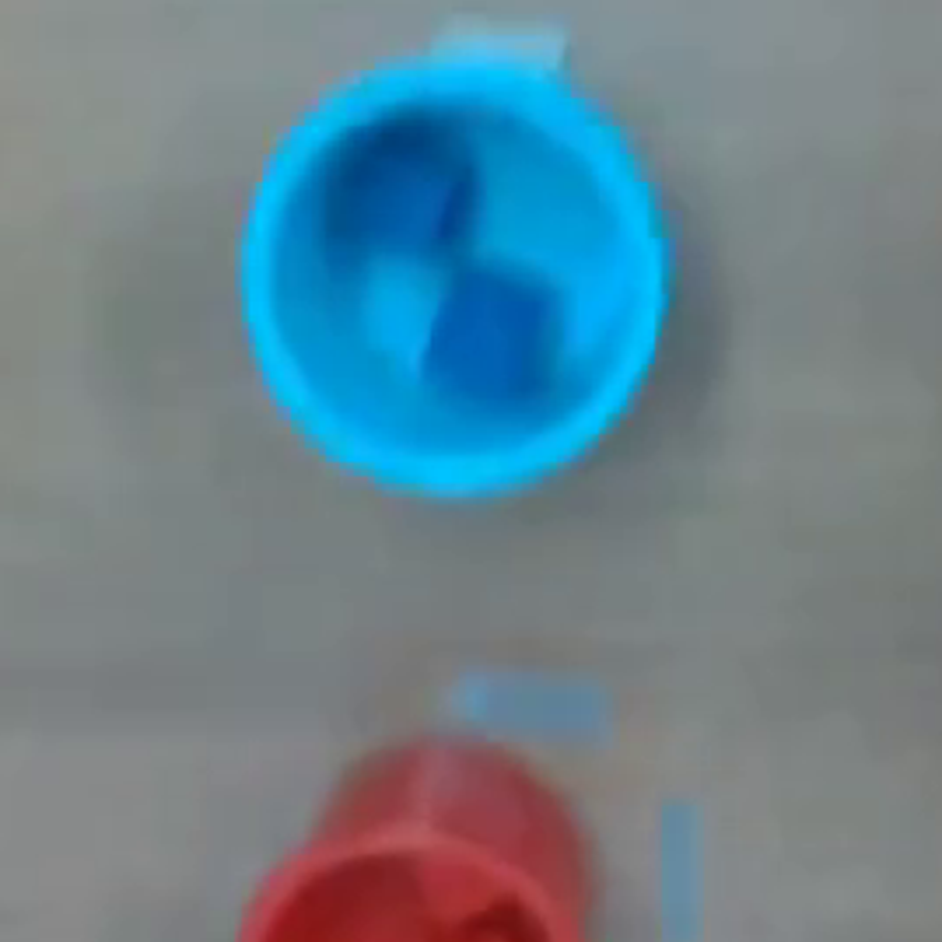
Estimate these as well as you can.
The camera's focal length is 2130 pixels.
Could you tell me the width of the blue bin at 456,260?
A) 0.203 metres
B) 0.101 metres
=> B)
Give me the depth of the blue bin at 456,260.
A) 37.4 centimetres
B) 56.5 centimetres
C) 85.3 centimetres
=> B)
